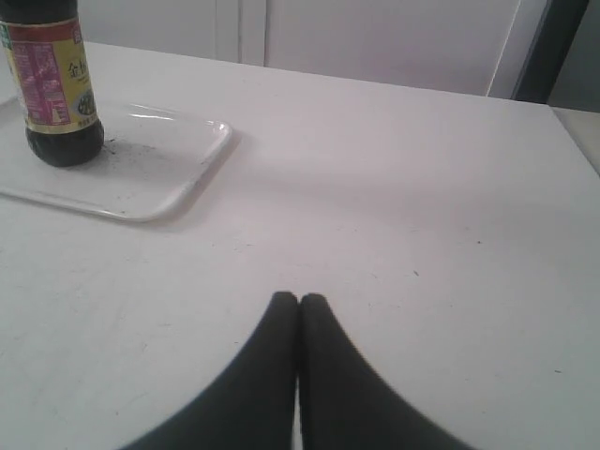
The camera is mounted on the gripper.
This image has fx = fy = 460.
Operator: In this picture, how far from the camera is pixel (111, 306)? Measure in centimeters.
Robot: About 31.2cm.
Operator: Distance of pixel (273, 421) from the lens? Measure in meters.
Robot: Roughly 0.064m.
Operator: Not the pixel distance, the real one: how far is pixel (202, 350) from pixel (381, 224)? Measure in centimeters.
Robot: About 19.5cm.
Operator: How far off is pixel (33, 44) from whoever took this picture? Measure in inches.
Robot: Pixel (33, 44) sits about 14.5in away.
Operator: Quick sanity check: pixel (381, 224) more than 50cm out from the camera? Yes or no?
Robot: No
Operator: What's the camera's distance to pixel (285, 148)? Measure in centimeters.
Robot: That's 50.8cm.
